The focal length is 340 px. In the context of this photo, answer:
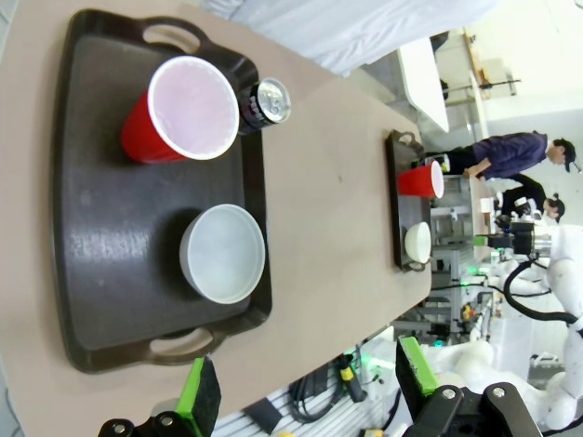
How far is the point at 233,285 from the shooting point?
41.7 centimetres

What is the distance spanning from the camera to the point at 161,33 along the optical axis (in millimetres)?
365

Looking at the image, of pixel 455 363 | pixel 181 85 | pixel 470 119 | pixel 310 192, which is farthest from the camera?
pixel 470 119

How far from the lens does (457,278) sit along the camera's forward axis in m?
2.635

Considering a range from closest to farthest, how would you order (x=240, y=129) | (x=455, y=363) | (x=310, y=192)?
(x=240, y=129)
(x=310, y=192)
(x=455, y=363)

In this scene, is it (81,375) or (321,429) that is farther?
(321,429)

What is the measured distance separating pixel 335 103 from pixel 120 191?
0.530 m

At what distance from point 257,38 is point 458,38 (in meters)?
5.078

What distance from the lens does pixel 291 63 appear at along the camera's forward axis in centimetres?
59.9

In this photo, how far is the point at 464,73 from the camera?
424.7cm

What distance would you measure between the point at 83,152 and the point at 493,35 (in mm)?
5426

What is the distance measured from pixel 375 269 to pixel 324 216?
0.264 metres

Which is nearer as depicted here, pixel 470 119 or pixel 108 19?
pixel 108 19

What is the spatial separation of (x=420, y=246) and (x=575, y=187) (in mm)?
4097

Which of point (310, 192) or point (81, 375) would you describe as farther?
point (310, 192)

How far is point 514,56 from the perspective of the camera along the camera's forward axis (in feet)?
12.122

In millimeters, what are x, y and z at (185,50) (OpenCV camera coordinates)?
(-141, -227, 401)

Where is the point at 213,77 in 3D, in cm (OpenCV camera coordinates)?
(-7.7, -14.1, 31.2)

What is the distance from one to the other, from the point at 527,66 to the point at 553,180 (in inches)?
65.28

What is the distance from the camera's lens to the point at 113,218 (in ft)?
1.092

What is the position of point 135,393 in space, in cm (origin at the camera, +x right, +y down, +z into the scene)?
(-18.7, 21.0, 33.7)

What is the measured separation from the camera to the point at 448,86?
4.423 meters

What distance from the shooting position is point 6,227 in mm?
235
